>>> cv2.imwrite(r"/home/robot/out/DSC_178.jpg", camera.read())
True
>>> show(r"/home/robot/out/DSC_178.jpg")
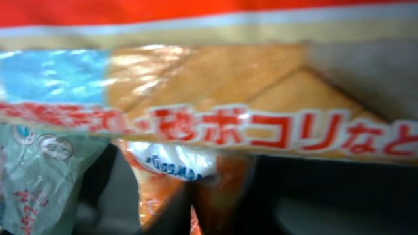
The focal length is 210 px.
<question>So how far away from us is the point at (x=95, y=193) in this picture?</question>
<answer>5.6 inches.</answer>
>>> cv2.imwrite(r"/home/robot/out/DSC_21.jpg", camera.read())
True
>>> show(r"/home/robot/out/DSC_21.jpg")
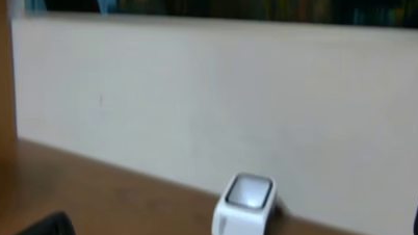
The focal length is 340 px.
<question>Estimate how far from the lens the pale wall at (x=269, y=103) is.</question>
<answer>25.3 inches.</answer>
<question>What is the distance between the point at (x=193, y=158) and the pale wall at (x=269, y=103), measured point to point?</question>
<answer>8.5 inches.</answer>
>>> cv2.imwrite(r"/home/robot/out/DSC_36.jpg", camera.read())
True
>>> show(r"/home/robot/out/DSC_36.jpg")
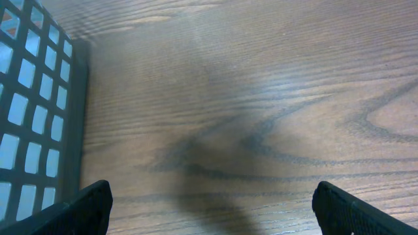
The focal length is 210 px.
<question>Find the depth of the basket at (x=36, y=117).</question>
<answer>7.4 inches.</answer>
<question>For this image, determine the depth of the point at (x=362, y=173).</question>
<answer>8.0 inches.</answer>
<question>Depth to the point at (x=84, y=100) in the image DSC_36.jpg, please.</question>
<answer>11.2 inches.</answer>
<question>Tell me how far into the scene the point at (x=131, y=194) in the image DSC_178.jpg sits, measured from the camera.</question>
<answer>5.1 inches.</answer>
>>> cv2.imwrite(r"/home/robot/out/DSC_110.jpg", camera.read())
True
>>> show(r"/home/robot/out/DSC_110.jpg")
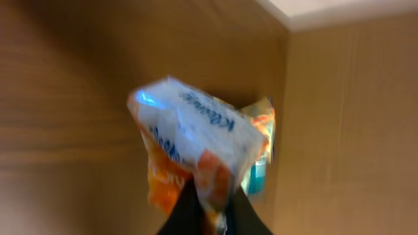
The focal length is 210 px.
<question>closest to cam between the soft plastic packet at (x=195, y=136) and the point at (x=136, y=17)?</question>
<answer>The soft plastic packet at (x=195, y=136).</answer>
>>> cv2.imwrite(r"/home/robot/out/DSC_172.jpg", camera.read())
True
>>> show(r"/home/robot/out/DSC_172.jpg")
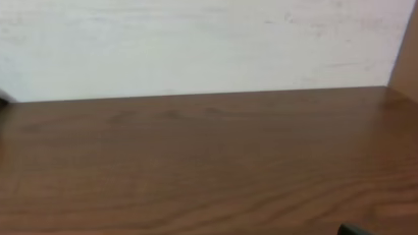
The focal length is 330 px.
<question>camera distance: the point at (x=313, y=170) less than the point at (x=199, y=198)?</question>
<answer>No.</answer>
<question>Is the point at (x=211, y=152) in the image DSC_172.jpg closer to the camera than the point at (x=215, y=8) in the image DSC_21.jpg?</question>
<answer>Yes.</answer>
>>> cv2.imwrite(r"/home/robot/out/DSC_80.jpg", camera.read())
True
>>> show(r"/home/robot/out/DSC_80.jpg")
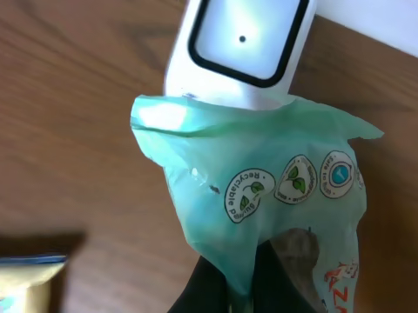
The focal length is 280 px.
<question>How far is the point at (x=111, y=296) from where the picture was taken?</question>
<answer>8.9 inches.</answer>
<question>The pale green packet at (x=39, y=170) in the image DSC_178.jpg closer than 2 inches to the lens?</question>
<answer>No.</answer>
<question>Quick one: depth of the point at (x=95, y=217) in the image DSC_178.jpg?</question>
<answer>6.1 inches.</answer>
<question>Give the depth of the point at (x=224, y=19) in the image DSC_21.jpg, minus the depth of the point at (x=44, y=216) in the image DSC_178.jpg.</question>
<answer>24.1 inches.</answer>
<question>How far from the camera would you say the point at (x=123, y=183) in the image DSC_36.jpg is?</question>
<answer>9.4 inches.</answer>
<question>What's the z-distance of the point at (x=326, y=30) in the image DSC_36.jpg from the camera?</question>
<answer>10.4 inches.</answer>
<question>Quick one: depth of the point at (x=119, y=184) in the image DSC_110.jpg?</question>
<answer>11.6 inches.</answer>
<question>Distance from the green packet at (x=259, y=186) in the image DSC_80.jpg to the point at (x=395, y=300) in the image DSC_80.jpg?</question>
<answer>10.5 inches.</answer>
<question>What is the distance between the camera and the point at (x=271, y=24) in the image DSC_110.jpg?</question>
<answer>23.4 inches.</answer>
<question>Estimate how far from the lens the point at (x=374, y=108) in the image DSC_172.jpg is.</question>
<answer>24.9 inches.</answer>
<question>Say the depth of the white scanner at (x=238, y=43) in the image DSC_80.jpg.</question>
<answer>7.8 inches.</answer>
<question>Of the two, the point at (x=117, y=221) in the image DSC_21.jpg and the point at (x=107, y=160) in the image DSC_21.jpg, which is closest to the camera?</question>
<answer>The point at (x=117, y=221) in the image DSC_21.jpg.</answer>
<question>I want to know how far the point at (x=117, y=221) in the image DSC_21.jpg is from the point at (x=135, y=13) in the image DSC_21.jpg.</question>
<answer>19.3 inches.</answer>
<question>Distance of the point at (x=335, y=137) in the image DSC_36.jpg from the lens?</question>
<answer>8.6 inches.</answer>
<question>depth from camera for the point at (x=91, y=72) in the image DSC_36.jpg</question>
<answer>12.0 inches.</answer>
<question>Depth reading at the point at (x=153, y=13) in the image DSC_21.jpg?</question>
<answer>31.9 inches.</answer>
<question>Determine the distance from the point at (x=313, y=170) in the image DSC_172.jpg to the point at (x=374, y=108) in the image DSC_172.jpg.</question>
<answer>10.2 inches.</answer>
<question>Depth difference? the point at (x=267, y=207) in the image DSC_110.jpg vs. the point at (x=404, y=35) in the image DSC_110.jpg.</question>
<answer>6.7 inches.</answer>
